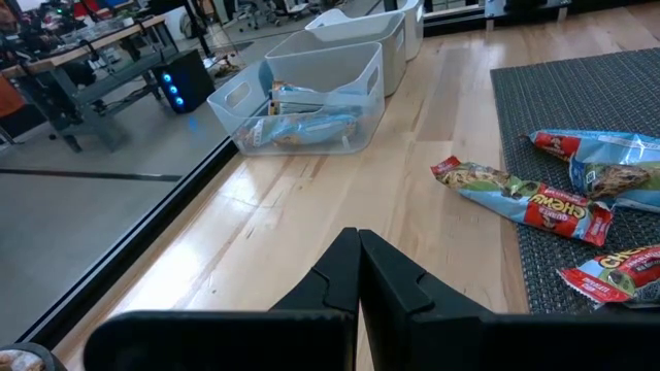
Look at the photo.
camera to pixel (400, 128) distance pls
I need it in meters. 0.387
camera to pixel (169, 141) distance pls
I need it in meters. 2.773
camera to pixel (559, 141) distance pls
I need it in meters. 0.274
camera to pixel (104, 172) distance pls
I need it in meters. 2.635
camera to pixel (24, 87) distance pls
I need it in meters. 2.684
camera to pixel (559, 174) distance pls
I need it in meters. 0.266
